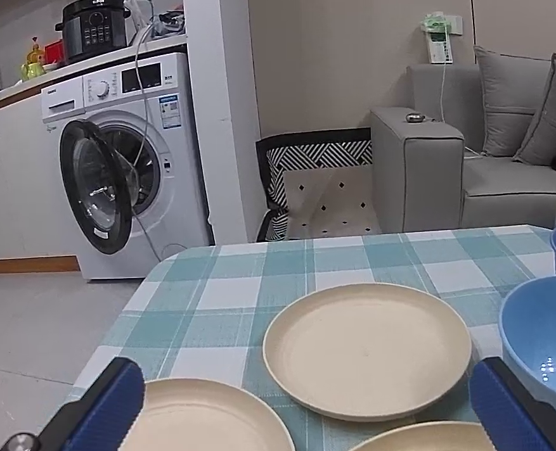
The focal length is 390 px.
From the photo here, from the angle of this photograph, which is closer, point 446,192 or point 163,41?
point 446,192

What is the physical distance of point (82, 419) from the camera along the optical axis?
74mm

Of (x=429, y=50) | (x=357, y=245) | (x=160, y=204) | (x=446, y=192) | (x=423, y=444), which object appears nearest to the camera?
(x=423, y=444)

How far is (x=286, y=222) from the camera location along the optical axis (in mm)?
1914

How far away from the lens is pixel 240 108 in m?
1.44

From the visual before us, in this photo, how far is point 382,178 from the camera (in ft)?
4.78

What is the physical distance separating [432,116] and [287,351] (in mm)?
1485

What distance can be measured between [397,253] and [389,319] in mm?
178

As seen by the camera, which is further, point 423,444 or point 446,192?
point 446,192

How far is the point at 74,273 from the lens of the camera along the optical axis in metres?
1.67

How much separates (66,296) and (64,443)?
168.5 cm

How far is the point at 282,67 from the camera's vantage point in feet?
5.58

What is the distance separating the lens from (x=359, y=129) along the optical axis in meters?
1.75

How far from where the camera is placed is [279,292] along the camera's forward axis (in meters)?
0.49

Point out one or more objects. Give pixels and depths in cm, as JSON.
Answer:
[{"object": "counter", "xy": [30, 87], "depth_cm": 132.8}]

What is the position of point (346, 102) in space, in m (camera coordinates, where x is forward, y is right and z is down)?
(1.722, 0.310, -0.574)

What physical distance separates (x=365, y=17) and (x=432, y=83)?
1.427ft

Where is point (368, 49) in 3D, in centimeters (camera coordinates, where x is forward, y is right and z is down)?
(161.4, 39.6, -80.8)
